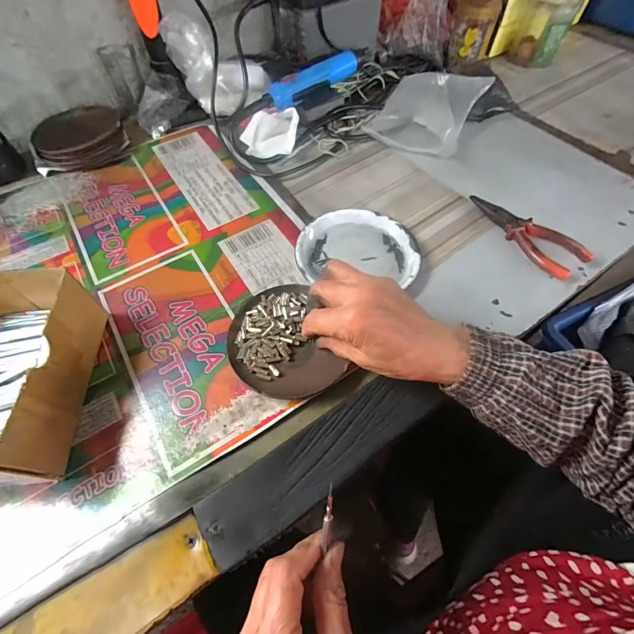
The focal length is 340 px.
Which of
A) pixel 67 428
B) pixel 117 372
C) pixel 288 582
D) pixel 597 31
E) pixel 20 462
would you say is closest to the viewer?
pixel 288 582

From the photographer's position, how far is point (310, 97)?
19.73 inches

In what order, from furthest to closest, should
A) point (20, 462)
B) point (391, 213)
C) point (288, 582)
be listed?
point (391, 213) > point (20, 462) > point (288, 582)

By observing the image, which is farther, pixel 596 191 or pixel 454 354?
pixel 596 191

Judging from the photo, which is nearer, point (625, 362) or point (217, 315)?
point (217, 315)

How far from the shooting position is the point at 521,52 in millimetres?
652

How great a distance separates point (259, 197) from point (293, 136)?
11.7cm

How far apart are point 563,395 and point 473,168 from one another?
0.350 meters

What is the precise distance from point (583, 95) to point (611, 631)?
748mm

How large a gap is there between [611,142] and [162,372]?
2.306 feet

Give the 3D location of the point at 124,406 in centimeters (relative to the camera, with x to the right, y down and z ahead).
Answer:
(-16.9, 7.8, 29.5)

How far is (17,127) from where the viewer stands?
47.6 cm

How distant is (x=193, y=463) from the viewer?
0.875 ft

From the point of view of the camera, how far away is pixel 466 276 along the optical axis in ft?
1.238

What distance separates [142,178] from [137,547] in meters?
0.431

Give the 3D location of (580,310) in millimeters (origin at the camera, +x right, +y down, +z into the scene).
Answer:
(359, -9, 458)

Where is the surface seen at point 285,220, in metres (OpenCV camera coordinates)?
(-0.039, -0.119, 0.415)

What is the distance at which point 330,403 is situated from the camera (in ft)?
0.944

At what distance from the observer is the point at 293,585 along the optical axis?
7.36 inches

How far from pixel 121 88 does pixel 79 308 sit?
0.396 m

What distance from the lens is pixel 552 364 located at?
0.253m

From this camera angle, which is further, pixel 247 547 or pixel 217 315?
pixel 217 315

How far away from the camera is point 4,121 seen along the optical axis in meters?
0.465
